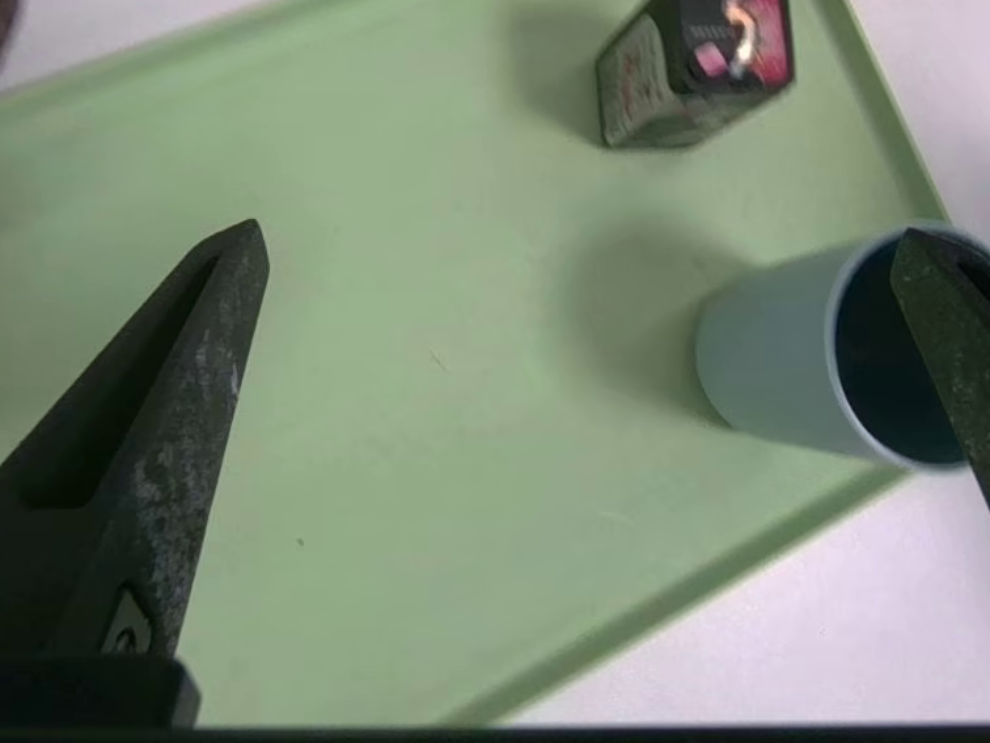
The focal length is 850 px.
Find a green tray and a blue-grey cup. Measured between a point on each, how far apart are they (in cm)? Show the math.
Green tray: at (493, 495), depth ≈ 31.4 cm
Blue-grey cup: at (807, 358), depth ≈ 24.5 cm
Gap in the image plane ≈ 10.9 cm
Depth gap = 31.4 − 24.5 = 6.9 cm
Straight-line distance = √(gap in the image plane² + depth gap²) = √(10.9² + 6.9²) = 12.9 cm
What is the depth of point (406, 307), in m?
0.315
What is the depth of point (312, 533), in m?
0.298
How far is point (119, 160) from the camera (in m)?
0.298
